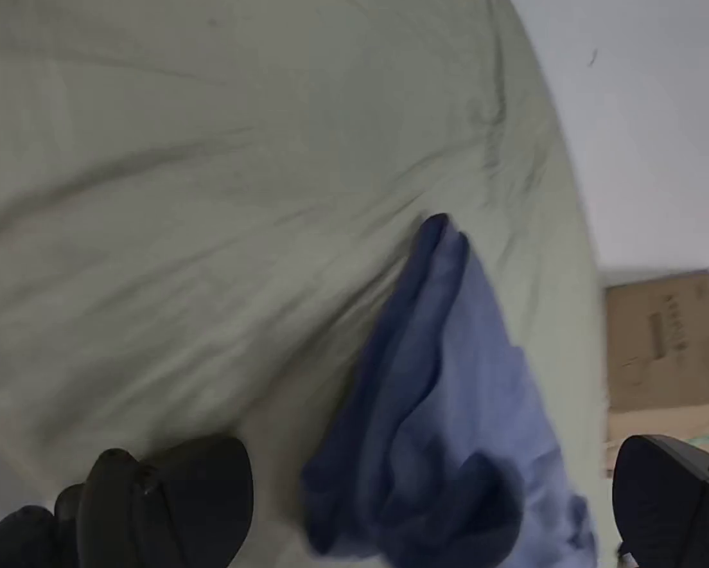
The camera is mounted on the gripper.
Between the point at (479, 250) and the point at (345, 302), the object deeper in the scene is the point at (479, 250).
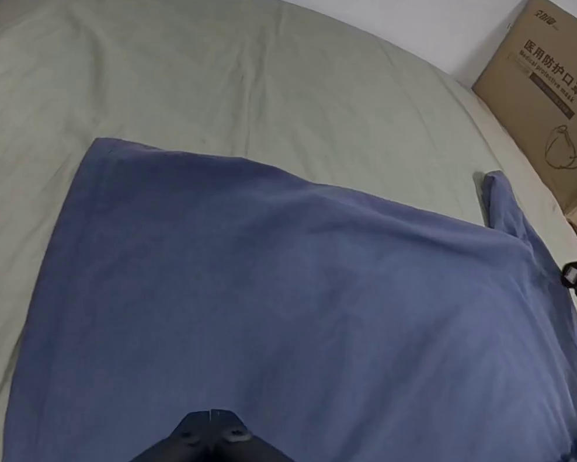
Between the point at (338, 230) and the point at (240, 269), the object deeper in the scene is the point at (338, 230).
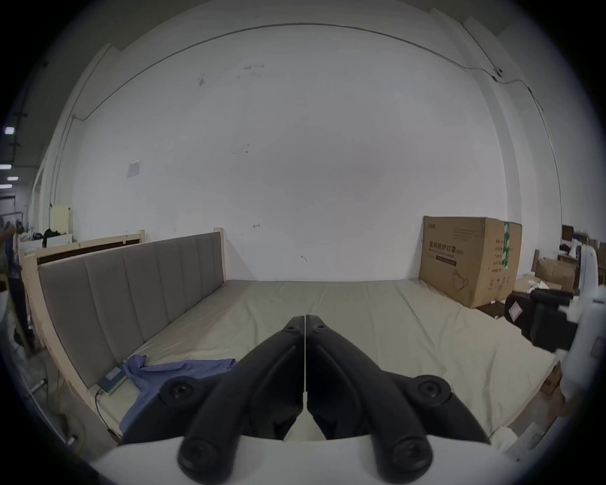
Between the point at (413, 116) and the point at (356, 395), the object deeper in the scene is the point at (413, 116).
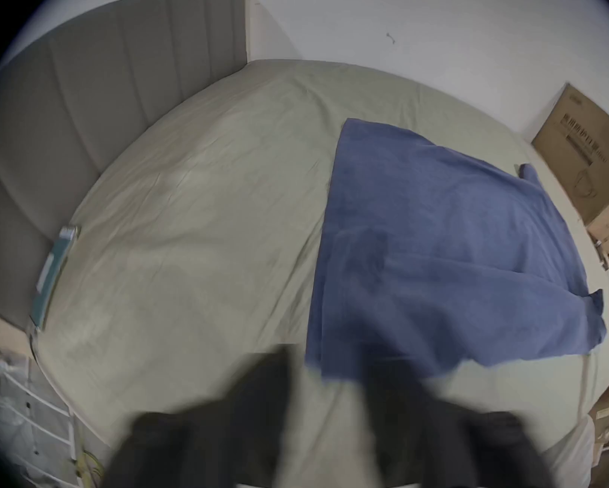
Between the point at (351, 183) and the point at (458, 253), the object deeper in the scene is the point at (351, 183).
